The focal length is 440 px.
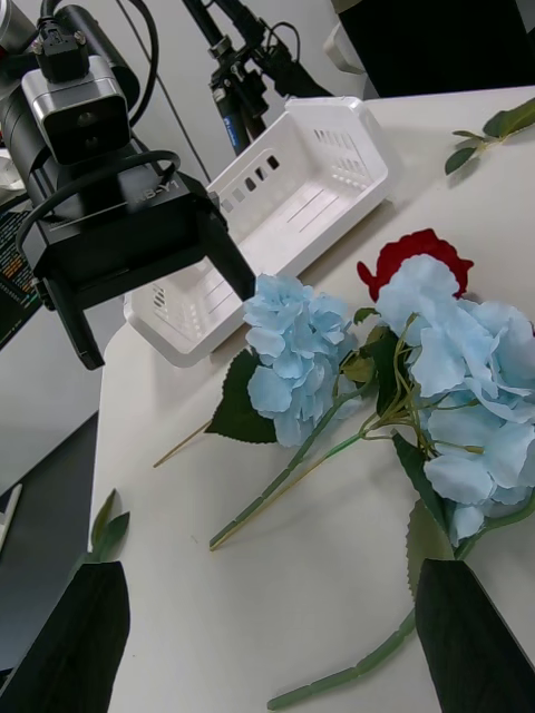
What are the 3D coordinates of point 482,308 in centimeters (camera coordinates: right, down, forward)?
(13.0, -3.0, 25.8)

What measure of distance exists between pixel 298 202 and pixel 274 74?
0.320 m

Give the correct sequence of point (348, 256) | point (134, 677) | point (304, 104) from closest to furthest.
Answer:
1. point (134, 677)
2. point (348, 256)
3. point (304, 104)

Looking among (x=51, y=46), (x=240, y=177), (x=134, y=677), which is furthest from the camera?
(x=240, y=177)

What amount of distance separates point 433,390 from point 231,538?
8.68 inches

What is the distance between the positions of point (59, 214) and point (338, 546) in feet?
0.899

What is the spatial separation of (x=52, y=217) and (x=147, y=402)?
0.413 meters

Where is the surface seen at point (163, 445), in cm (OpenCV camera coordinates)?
(-12.0, 10.6, 53.1)

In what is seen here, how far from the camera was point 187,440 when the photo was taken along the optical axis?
50.0 centimetres

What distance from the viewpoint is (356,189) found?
58.7 cm

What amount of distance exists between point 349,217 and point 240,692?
46.1 centimetres

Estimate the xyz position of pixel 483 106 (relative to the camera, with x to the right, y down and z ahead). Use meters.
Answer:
(0.275, -0.313, 0.538)

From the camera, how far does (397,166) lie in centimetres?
49.6

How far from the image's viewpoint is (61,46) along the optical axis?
23.0 centimetres

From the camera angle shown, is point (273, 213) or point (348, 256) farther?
point (273, 213)

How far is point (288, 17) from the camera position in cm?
188.8

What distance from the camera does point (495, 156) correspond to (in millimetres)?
455

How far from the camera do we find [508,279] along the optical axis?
344mm

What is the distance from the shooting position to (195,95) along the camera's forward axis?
6.296 ft

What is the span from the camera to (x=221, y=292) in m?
0.675

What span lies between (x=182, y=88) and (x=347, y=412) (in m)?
2.002

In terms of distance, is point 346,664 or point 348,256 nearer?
point 346,664

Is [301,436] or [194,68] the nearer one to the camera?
[301,436]
